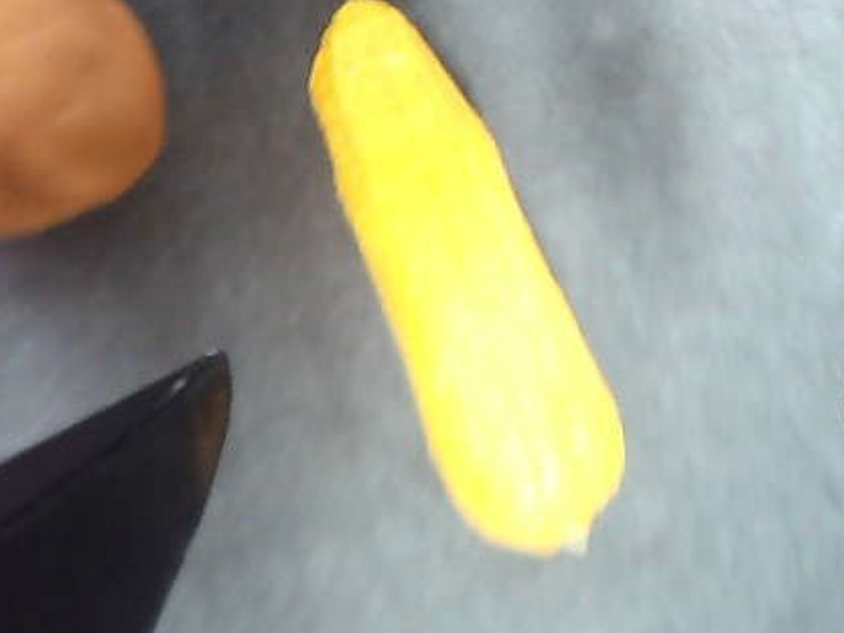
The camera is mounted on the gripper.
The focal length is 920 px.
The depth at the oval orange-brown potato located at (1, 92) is 17.9cm.
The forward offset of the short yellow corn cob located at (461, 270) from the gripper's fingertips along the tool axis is 7.4cm.
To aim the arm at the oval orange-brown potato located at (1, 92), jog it 10.5cm left and 2.7cm up.
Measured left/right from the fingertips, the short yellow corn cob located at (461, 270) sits 1.8cm left.
